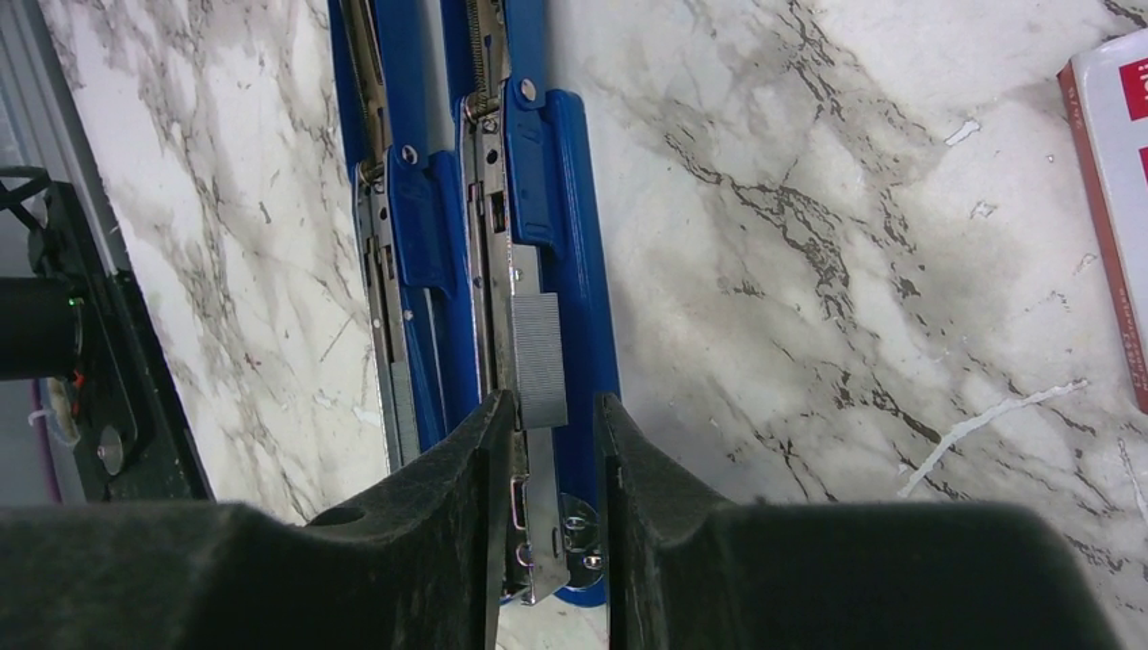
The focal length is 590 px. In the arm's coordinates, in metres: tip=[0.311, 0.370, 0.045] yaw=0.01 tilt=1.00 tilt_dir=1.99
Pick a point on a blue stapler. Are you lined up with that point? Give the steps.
Blue stapler: pixel (475, 213)
Spot straight below the gripper: (559, 402)
Error right in the image: about -0.022 m
Error up in the image: about 0.050 m
Image right, in the arm's axes = (cos(yaw), sin(yaw)) = (cos(0.01), sin(0.01)) = (1.000, 0.010)
Image up, in the arm's axes = (-sin(yaw), cos(yaw)) = (-0.010, 1.000)
Move = error right * image right + error up * image up = -0.022 * (1.000, 0.010) + 0.050 * (-0.010, 1.000) = (-0.022, 0.050) m
Target = tip + move = (0.311, 0.370) + (-0.022, 0.050) = (0.289, 0.420) m
Length of the move = sqrt((-0.022)^2 + 0.050^2) = 0.055 m
Lined up (within 0.02 m)? 0.055 >= 0.02, so no
